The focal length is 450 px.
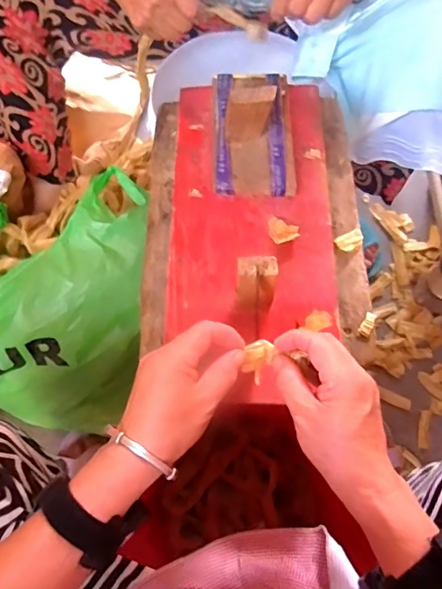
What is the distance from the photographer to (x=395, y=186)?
777 mm

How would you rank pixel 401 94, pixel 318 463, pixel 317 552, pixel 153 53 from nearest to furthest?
pixel 318 463 → pixel 317 552 → pixel 401 94 → pixel 153 53

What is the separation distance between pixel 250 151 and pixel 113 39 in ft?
1.48

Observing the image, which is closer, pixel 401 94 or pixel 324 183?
pixel 324 183

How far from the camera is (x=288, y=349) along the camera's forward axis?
0.35 metres

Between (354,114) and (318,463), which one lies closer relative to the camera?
(318,463)

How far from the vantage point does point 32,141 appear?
2.572ft

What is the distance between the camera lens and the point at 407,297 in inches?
34.24

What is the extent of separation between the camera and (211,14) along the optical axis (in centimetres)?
56.3

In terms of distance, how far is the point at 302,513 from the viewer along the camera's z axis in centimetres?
42.7

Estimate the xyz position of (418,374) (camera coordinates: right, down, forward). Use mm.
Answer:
(371, 150, 847)

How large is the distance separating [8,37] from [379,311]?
780 mm

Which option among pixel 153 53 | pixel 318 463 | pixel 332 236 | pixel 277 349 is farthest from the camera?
pixel 153 53

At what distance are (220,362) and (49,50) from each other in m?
0.66

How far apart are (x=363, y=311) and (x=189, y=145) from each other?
0.27m

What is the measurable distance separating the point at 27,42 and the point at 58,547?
2.372ft

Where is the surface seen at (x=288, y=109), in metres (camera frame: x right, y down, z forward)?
(0.075, -0.208, 0.507)

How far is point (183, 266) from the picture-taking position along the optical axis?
456 millimetres

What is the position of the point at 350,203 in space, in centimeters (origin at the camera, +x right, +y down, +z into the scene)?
(14.3, -10.1, 49.8)

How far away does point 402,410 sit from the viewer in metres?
0.81

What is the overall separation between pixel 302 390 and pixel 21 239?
0.64 metres

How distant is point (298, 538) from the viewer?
16.48 inches

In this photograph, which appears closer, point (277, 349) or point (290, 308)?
point (277, 349)
